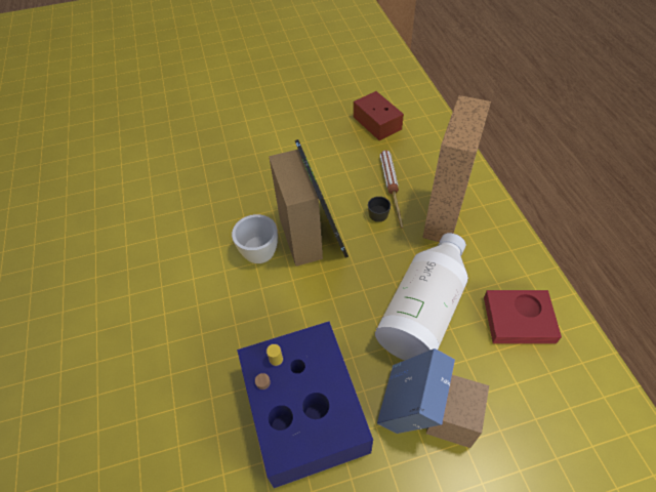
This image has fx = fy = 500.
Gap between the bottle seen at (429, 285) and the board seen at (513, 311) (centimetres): 3 centimetres
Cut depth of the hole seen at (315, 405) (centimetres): 3 centimetres
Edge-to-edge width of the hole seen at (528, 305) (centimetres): 3 centimetres
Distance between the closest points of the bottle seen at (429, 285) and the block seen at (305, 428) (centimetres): 4 centimetres
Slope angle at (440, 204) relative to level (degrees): 90°
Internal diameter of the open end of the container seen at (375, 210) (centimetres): 3 centimetres
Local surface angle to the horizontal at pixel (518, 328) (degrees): 0°
